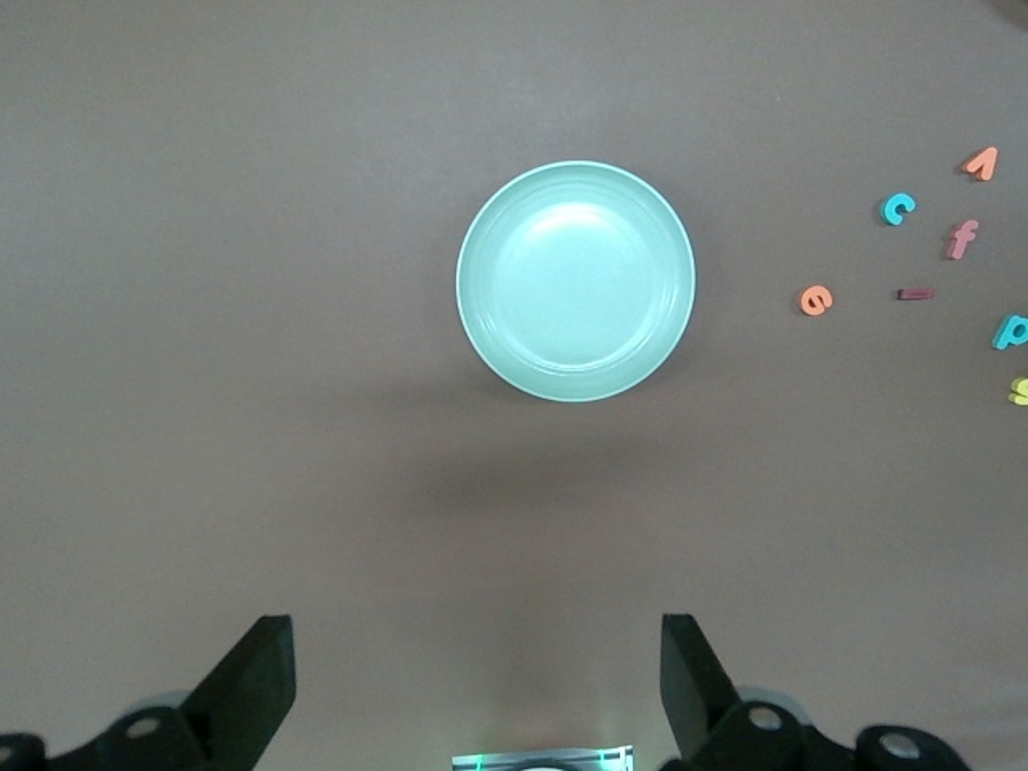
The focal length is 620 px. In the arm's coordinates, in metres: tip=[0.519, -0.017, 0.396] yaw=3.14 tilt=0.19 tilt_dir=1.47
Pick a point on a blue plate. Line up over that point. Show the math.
Blue plate: pixel (575, 272)
Spot straight below the gripper: (514, 339)
Offset right in the image ~ 0.053 m
Offset up in the image ~ 0.056 m
Image right, in the arm's axes = (cos(yaw), sin(yaw)) = (cos(3.14), sin(3.14)) = (-1.000, 0.002)
Image up, in the arm's axes = (-sin(yaw), cos(yaw)) = (-0.002, -1.000)
Move = offset right * image right + offset up * image up = 0.053 * (-1.000, 0.002) + 0.056 * (-0.002, -1.000) = (-0.053, -0.056) m
New position = tip + move = (0.519, -0.017) + (-0.053, -0.056) = (0.466, -0.073) m
Distance to move = sqrt((-0.053)**2 + (-0.056)**2) = 0.077 m
Lined up before the move (within 0.02 m)? 0.077 >= 0.02, so no
